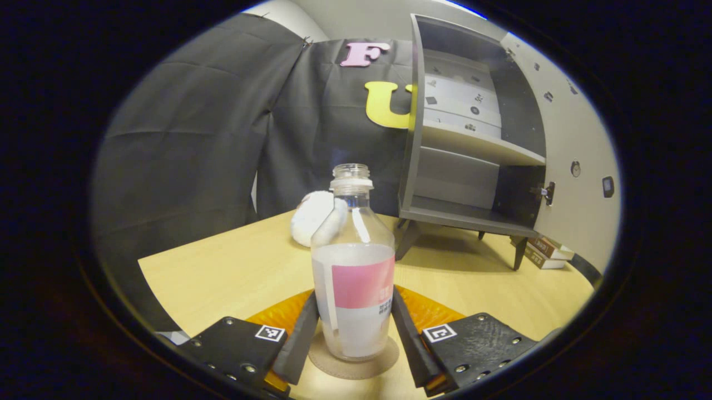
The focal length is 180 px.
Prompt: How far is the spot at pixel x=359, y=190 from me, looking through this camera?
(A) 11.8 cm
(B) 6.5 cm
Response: (A)

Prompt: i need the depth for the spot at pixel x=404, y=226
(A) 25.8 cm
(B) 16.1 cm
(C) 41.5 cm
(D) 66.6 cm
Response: (D)

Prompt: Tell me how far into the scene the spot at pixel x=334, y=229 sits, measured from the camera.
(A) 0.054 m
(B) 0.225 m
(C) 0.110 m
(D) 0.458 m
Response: (C)

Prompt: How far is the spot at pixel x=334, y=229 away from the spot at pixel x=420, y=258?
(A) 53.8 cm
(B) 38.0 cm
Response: (B)

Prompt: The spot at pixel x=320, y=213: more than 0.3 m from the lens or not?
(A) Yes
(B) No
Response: (A)

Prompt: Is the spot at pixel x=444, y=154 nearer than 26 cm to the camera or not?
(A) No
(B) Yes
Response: (A)

